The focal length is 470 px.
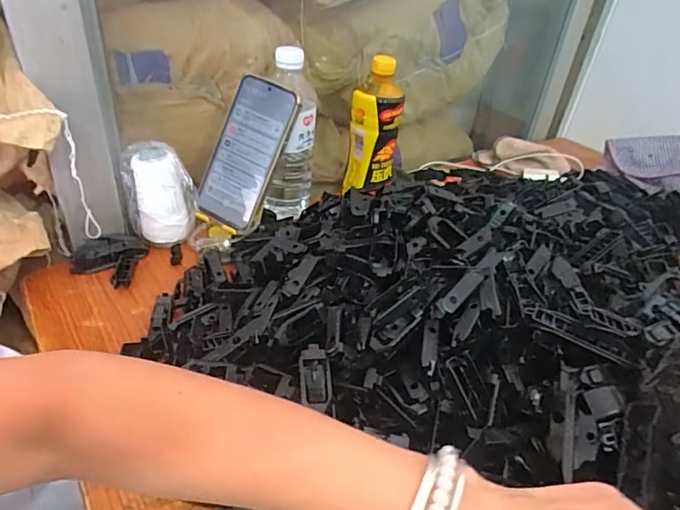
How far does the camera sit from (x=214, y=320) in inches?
18.15

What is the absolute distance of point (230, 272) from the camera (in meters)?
0.534

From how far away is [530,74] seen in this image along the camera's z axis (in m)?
1.051

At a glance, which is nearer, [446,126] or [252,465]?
[252,465]

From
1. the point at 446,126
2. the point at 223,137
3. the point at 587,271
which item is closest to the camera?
the point at 587,271

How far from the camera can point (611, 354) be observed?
32.6 cm

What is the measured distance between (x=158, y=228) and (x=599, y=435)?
46.7cm

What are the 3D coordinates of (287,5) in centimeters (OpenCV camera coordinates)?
(-8.0, -38.1, 72.4)

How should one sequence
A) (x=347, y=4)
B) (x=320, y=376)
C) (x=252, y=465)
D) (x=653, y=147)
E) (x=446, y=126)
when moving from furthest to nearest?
(x=446, y=126) > (x=653, y=147) > (x=347, y=4) > (x=320, y=376) > (x=252, y=465)

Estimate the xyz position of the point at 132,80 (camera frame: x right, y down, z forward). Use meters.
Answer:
(-0.234, -0.196, 0.532)

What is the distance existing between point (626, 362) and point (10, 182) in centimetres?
71.9

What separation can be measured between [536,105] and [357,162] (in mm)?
584

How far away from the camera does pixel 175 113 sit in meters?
0.571

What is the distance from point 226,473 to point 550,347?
24.5 cm

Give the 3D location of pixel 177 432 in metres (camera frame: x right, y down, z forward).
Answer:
(-0.073, 0.080, 0.213)

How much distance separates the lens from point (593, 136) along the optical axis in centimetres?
103.8

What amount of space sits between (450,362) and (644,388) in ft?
0.389

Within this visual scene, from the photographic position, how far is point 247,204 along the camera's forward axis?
20.70 inches

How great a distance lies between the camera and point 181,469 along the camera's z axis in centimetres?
21.4

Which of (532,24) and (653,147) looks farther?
(532,24)

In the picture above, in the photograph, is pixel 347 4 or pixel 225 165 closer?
pixel 225 165

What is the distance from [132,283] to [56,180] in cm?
13.2

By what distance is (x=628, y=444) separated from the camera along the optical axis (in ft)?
0.929
